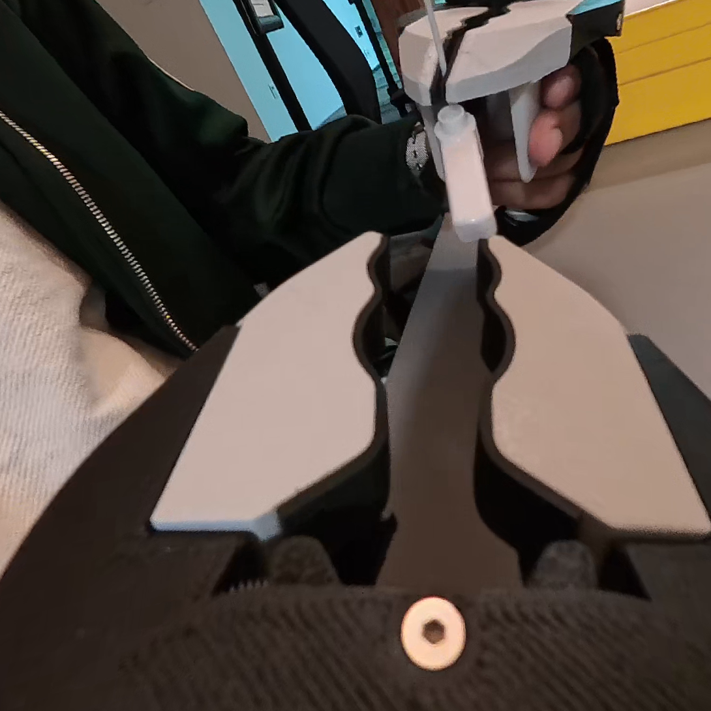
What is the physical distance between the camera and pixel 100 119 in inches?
13.22

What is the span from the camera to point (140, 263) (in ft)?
1.073

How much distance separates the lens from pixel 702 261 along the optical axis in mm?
259

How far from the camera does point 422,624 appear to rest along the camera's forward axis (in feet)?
0.187

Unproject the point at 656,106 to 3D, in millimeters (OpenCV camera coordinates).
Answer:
(248, -205, 370)

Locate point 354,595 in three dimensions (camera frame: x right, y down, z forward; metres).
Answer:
(0.001, 0.023, 0.059)

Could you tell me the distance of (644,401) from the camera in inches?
3.06

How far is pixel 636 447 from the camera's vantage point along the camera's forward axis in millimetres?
72

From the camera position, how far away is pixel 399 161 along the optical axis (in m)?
0.337

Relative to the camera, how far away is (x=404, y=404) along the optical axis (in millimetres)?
285

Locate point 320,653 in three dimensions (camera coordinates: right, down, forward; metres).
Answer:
(-0.002, 0.027, 0.055)

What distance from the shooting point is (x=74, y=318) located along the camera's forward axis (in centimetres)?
29.1
